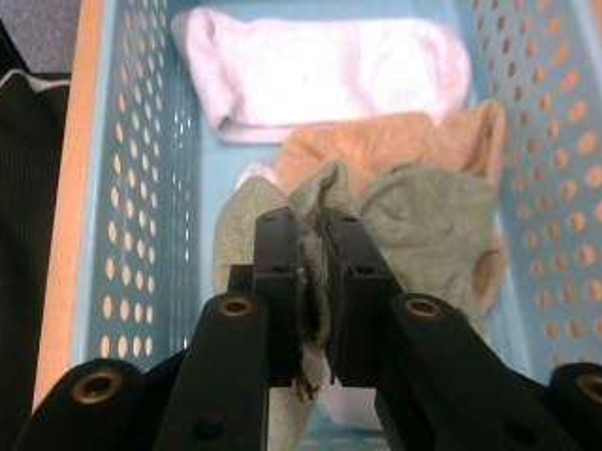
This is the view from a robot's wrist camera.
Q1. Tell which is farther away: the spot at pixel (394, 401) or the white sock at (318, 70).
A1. The white sock at (318, 70), it's more distant.

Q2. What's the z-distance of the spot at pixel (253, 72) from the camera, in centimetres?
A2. Somewhere near 24.6 cm.

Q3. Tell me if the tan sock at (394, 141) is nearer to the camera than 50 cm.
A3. Yes

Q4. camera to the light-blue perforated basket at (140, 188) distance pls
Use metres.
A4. 0.192 m or so.

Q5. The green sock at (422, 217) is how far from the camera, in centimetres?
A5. Its depth is about 18.8 cm.

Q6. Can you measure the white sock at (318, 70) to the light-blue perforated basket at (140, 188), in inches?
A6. My estimate is 5.1 in.

